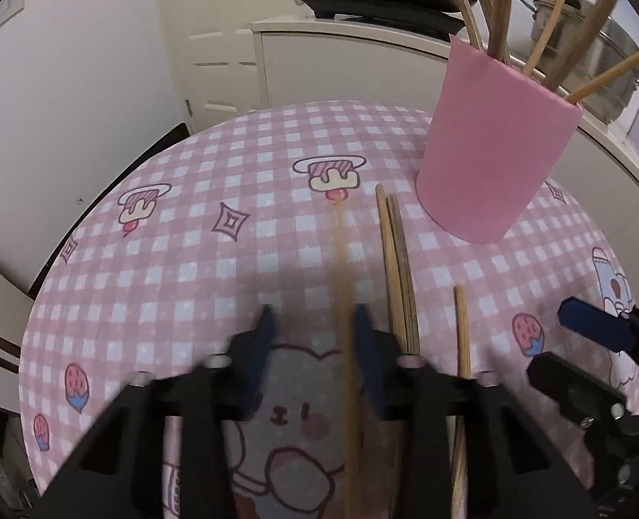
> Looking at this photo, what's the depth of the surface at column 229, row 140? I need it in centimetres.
20.9 cm
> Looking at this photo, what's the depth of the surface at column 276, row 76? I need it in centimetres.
39.4 cm
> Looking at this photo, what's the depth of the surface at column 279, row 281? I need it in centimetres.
13.9 cm
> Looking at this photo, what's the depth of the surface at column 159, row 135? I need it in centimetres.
122.9 cm
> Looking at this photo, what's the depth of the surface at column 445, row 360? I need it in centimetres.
11.5 cm
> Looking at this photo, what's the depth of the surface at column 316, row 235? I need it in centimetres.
15.4 cm
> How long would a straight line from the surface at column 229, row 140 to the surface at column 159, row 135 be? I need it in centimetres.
146.4 cm
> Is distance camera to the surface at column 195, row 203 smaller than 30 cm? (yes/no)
Yes
